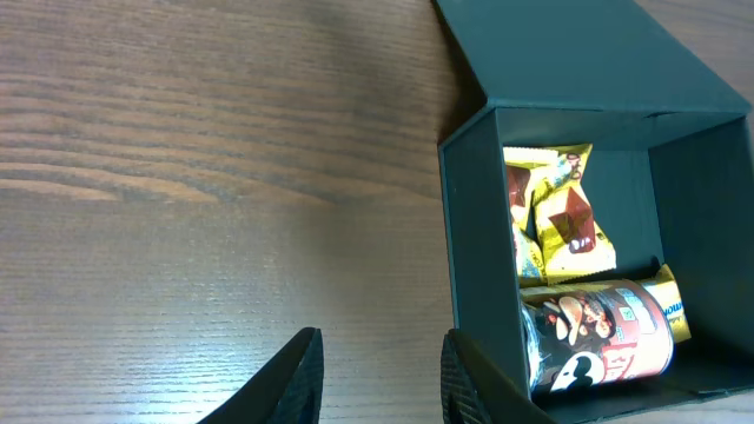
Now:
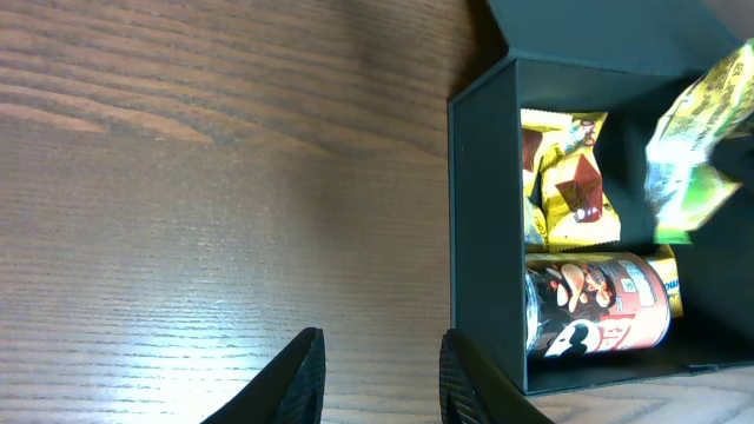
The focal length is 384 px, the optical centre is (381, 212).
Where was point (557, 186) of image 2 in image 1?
[550, 219]
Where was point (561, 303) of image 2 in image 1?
[561, 336]
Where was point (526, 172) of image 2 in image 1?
[517, 208]
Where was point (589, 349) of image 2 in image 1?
[595, 380]
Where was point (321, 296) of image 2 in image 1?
[327, 342]
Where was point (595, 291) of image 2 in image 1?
[594, 322]
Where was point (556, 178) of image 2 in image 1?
[549, 211]
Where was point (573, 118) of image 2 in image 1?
[559, 153]
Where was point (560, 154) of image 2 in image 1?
[550, 188]
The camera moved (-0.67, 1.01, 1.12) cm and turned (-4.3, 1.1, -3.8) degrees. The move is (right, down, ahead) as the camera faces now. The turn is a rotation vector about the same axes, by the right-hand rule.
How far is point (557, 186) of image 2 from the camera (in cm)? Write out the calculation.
Match in image 1: (550, 219)
Lens distortion: small
Without the rotation = (550, 219) rotated by (4.3, -1.1, 3.8) degrees = (541, 201)
Parallax in x = 541 - 557 = -16 px
Pixels from centre = 541 - 381 = 160 px
Depth = (focal length * move right - pixels from centre * move ahead) / parallax = (384 * (-0.67) - 160 * 1.12) / (-16) = (-257.28 - 179.2) / (-16) = -436.48 / (-16) = 27.3 cm
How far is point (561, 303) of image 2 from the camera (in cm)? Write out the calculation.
Match in image 1: (561, 336)
Lens distortion: small
Without the rotation = (561, 336) rotated by (4.3, -1.1, 3.8) degrees = (541, 315)
Parallax in x = 541 - 561 = -20 px
Pixels from centre = 541 - 381 = 160 px
Depth = (focal length * move right - pixels from centre * move ahead) / parallax = (384 * (-0.67) - 160 * 1.12) / (-20) = (-257.28 - 179.2) / (-20) = -436.48 / (-20) = 21.8 cm
